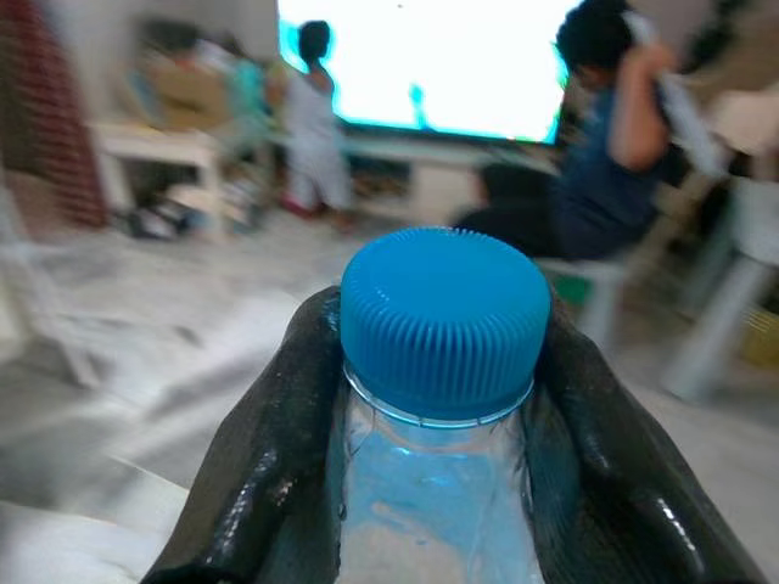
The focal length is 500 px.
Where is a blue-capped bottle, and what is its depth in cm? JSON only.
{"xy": [444, 307], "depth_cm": 6.6}
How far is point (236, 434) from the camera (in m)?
0.062
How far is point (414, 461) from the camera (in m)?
0.074
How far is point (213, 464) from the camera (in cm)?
6.0
